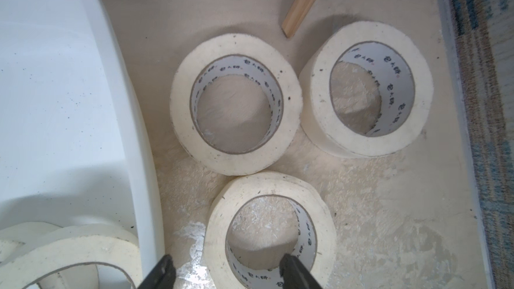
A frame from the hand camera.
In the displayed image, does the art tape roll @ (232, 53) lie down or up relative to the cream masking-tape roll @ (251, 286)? up
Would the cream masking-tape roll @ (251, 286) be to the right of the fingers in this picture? Yes
